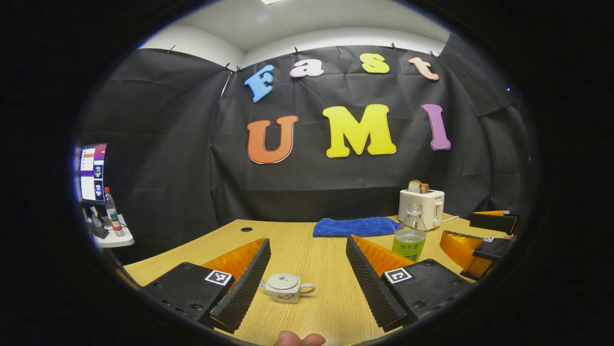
(1) Is the surface at column 186, row 204 farther from the camera than the small white ceramic teapot at column 286, row 287, or is it the other way around?
Solution: The surface at column 186, row 204 is the more distant one.
(2) distance camera the surface at column 292, row 243
Roughly is fine.
Solution: That's 48 cm.
(3) How big is the depth gap between the surface at column 211, row 79 and the light wooden table at column 297, row 249? Roughly is fine.
Solution: The gap is 33 cm.
(4) Is the distance from the camera to the surface at column 314, row 200 smaller than the distance from the camera to the surface at column 305, row 289?
Solution: no
(5) distance camera the surface at column 410, row 113
Roughly is fine.
Solution: Depth: 60 cm.
(6) Is distance camera to the surface at column 356, row 67 smaller than 200 cm?
Solution: yes
